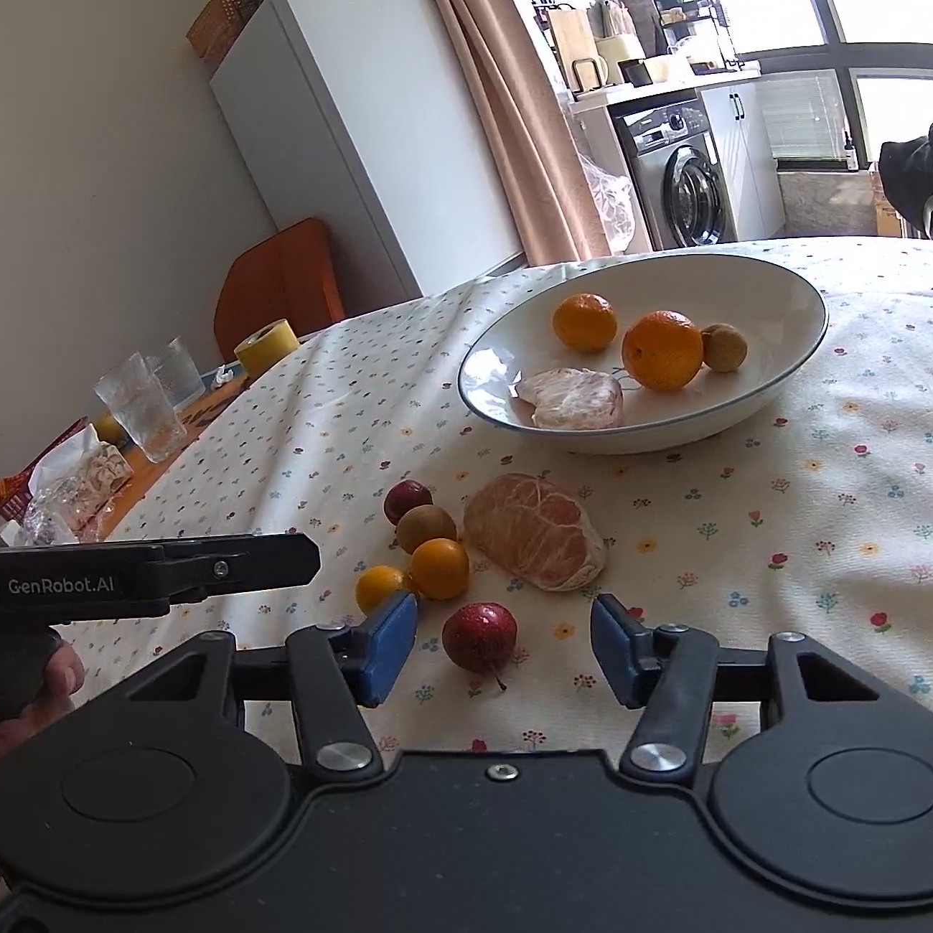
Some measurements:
Please report the distance between the lens and the dark red apple @ <480, 636>.
Answer: 17.8 centimeters
What's the depth of the small dark red round fruit @ <408, 494> in this frame?
Answer: 26.1 centimeters
I'm curious how wide the dark red apple @ <480, 636> is.
Answer: 2.6 centimeters
Where along the depth axis is the white bowl @ <779, 312>, counting from the camera?
Answer: 26.3 centimeters
